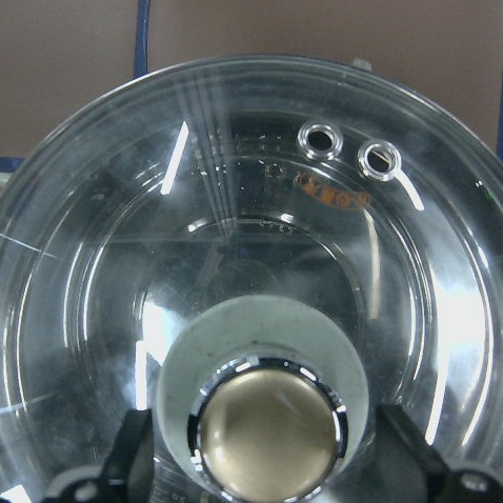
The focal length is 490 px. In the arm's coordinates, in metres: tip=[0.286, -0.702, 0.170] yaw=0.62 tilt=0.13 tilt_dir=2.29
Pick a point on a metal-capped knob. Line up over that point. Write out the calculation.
Metal-capped knob: at (268, 430)
Where the gripper would land: (262, 426)
Gap right in the image: about 0.001 m
Gap up in the image: about 0.008 m
Image right, in the arm's axes = (cos(yaw), sin(yaw)) = (cos(0.62), sin(0.62)) = (0.814, 0.581)
Image up, in the arm's axes = (-sin(yaw), cos(yaw)) = (-0.581, 0.814)
Move = gap right * image right + gap up * image up = 0.001 * (0.814, 0.581) + 0.008 * (-0.581, 0.814) = (-0.004, 0.007) m
Goal = tip + move = (0.286, -0.702) + (-0.004, 0.007) = (0.282, -0.695) m
Distance to move = sqrt((-0.004)^2 + 0.007^2) = 0.008 m
Lined up to begin with (within 0.02 m)? 0.008 < 0.02, so yes
